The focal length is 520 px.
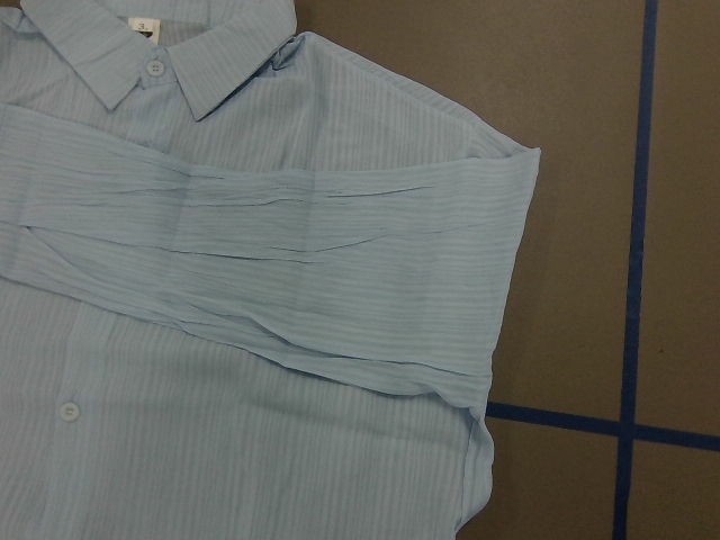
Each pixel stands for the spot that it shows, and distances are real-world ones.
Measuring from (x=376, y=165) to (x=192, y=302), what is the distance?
16.3 centimetres

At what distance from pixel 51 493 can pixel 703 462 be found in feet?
1.401

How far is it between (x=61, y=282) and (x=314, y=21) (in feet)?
0.888

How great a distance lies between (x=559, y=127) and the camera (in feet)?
1.294

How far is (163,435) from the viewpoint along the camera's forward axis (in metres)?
0.340

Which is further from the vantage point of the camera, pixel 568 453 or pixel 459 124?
pixel 459 124

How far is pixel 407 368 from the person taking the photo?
0.345 metres

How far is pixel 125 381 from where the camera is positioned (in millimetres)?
347

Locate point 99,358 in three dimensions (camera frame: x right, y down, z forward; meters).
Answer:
(-0.176, 0.060, 0.349)

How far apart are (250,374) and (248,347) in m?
0.018

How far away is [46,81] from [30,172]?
0.245ft

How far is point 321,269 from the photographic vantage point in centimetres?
36.6

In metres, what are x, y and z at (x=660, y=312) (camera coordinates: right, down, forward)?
(0.211, 0.031, 0.366)

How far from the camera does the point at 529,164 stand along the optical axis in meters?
0.374

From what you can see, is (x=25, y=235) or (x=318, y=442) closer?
(x=318, y=442)

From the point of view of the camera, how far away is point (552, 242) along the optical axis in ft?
1.232

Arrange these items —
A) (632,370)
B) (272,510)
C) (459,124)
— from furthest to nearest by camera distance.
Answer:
(459,124) → (632,370) → (272,510)

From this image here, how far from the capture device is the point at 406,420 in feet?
1.130

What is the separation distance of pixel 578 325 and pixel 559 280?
0.111 feet

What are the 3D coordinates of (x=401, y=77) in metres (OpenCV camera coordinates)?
(0.030, -0.147, 0.400)

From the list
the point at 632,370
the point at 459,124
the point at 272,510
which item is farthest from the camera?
the point at 459,124

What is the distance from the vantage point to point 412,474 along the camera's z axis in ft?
1.107

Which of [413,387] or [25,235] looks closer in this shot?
[413,387]
